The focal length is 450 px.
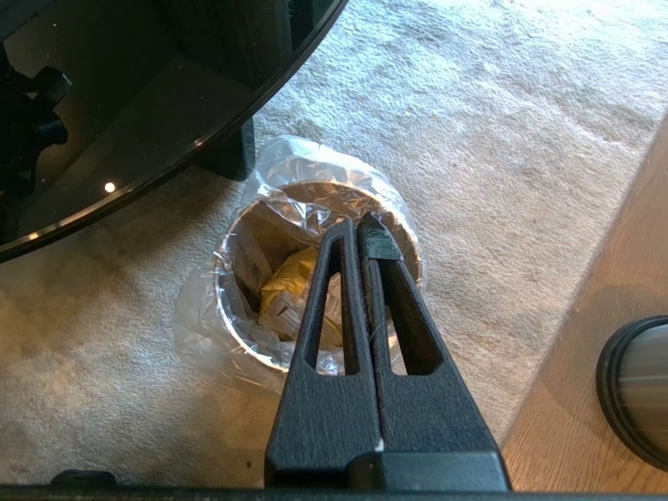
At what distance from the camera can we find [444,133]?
798 millimetres

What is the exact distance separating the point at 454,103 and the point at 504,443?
57.8 centimetres

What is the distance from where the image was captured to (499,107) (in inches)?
32.05

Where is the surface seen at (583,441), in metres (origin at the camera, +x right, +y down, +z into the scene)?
(0.363, 0.279, 0.646)

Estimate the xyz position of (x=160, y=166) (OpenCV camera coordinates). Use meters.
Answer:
(-0.127, -0.061, 0.319)

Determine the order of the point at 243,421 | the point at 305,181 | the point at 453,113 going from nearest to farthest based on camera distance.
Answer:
the point at 305,181 → the point at 243,421 → the point at 453,113

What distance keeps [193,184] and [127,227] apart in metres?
0.134

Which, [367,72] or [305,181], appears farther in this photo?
[367,72]

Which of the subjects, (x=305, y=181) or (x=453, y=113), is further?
(x=453, y=113)

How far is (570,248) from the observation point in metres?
0.726

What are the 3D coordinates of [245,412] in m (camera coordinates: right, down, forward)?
(-0.134, 0.245, 0.662)

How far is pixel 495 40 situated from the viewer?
0.859 meters

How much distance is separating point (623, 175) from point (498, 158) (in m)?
0.213

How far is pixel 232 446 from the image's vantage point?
2.133 ft

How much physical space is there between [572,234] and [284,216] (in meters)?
0.536

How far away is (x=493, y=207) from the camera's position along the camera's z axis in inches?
29.62

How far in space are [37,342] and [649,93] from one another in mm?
1141

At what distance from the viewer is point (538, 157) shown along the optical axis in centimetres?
78.1

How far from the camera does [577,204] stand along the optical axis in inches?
29.54

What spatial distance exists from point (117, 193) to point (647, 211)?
0.811 meters

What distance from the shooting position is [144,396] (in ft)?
2.168

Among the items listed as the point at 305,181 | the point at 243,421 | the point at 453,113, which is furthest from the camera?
the point at 453,113
